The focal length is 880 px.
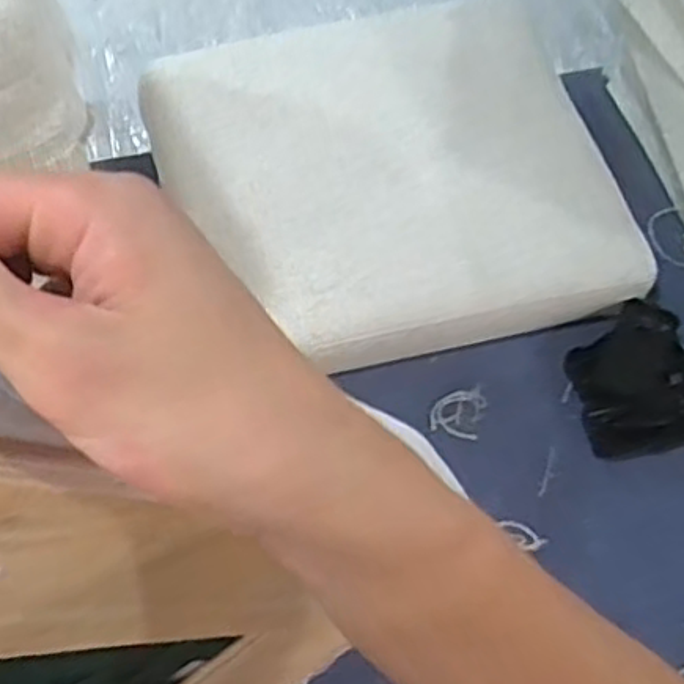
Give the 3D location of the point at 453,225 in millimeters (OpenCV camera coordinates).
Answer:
(109, -116, 883)

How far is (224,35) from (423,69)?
0.448 meters

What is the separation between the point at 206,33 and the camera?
1.303 m

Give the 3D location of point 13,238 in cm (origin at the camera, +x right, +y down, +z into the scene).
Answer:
(-8.3, -2.6, 21.6)

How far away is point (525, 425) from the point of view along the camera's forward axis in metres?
0.848

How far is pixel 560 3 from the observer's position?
1.337 meters

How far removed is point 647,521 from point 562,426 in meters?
0.107

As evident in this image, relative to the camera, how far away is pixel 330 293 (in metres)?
0.844

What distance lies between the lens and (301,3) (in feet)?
4.460

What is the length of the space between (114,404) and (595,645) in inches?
6.76

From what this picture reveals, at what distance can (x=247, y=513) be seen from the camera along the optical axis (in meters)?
0.210

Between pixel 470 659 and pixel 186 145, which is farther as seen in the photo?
pixel 186 145

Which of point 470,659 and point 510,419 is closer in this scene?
point 470,659

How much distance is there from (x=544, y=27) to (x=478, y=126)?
484 millimetres

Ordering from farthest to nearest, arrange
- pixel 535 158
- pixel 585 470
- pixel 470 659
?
1. pixel 535 158
2. pixel 585 470
3. pixel 470 659

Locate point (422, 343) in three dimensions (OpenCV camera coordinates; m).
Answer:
(0.076, 0.001, 0.860)

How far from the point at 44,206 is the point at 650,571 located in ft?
2.337

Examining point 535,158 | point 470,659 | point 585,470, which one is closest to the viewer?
point 470,659

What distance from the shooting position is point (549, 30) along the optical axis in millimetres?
1321

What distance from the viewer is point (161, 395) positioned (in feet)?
0.641

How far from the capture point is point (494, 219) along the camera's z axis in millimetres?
891

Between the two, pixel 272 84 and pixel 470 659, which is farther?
pixel 272 84

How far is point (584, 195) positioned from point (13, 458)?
29.93 inches
